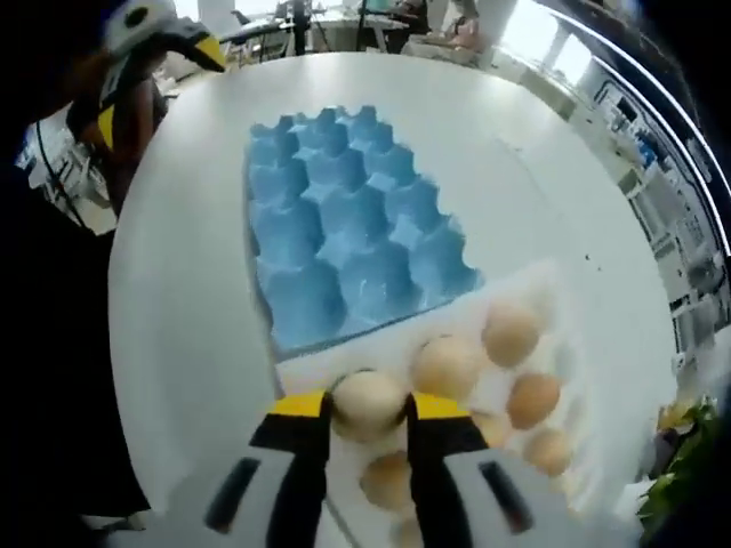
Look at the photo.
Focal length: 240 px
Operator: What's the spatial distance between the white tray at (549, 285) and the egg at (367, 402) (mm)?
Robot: 181 mm
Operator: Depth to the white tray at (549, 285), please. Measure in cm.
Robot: 16.6 cm
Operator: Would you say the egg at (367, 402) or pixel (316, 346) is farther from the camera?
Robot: pixel (316, 346)
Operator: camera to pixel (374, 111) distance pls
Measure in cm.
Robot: 22.9 cm
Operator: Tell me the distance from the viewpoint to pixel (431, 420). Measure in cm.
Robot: 7.9 cm
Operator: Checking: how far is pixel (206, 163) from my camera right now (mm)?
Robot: 213 mm
